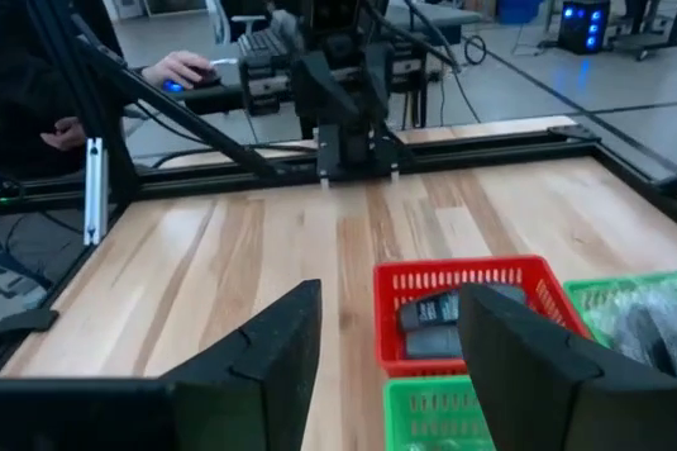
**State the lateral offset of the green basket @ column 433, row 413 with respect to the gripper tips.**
right: 45 millimeters

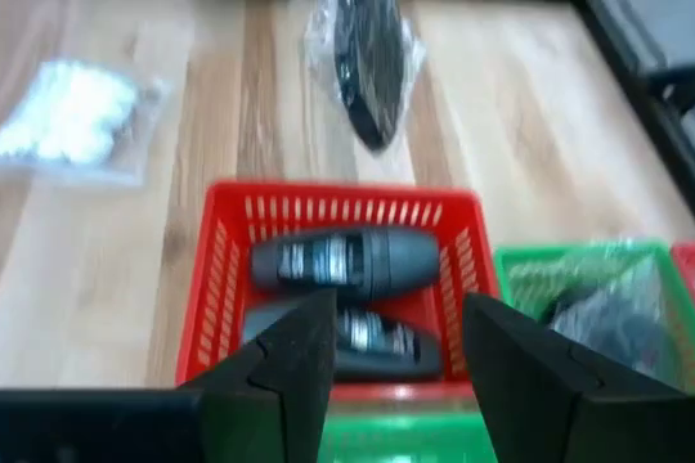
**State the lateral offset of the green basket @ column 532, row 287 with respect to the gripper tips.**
right: 85 millimeters

